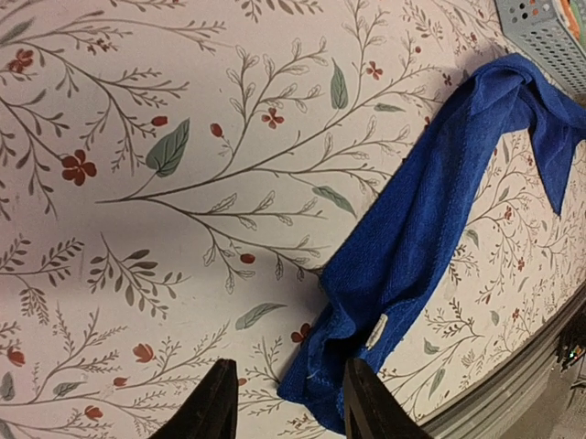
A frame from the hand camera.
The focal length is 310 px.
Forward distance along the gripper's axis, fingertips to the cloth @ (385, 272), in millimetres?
96 millimetres ahead.
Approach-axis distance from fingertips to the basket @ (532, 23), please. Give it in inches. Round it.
9 inches more.
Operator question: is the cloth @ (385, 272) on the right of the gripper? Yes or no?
Yes
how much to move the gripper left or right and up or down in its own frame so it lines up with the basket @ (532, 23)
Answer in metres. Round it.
Move the gripper 0.27 metres to the right and 0.18 metres up.
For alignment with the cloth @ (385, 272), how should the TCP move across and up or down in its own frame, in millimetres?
Aligning the claw with the cloth @ (385, 272) in the gripper frame takes 61 millimetres to the right and 29 millimetres down.
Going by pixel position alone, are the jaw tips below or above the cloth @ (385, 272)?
The jaw tips appear below the cloth @ (385, 272) in the camera image.
